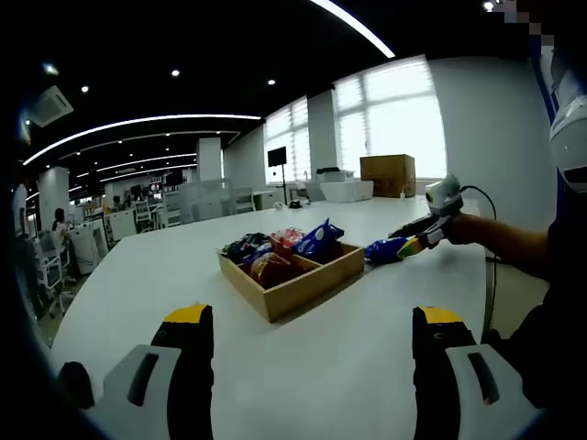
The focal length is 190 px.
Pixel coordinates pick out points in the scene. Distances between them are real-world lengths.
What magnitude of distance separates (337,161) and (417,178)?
4.478 ft

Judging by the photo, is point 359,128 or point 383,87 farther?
point 359,128

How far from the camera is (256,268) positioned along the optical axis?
263 millimetres

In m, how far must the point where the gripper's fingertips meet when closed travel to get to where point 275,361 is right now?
0.103

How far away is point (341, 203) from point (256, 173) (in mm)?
4335

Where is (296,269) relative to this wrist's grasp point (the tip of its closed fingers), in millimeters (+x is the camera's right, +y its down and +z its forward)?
(-15, 23, 155)

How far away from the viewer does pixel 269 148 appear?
4676 millimetres

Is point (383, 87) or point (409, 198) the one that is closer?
point (409, 198)

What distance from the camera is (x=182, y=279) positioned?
1.062 ft

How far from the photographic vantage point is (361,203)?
51.56 inches

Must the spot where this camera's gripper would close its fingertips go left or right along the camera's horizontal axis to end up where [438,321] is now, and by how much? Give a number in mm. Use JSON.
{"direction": "right", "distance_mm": 68}

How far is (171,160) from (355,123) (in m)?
5.959

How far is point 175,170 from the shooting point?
5232mm

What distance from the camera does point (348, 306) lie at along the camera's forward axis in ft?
0.799

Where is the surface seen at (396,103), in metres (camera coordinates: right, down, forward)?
(1.237, -1.650, 2.141)

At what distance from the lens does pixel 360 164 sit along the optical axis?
1.829 m

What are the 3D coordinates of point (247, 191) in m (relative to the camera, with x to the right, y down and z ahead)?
(-1.093, -0.517, 3.273)

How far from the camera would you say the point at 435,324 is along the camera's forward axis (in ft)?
0.227

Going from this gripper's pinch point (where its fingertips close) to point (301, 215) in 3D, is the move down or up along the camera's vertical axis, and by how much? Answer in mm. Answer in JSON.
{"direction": "up", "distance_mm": 72}

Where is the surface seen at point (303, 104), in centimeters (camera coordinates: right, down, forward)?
(-11.8, -241.4, 348.3)

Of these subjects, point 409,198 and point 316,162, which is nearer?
point 409,198

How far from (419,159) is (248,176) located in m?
4.816

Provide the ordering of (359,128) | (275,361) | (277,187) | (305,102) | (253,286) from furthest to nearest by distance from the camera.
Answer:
(277,187)
(305,102)
(359,128)
(253,286)
(275,361)

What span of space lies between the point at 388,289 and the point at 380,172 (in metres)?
1.603

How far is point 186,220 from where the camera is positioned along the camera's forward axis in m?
1.196

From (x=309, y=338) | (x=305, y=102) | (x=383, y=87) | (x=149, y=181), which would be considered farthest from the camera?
(x=149, y=181)

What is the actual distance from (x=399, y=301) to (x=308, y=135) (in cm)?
376.2
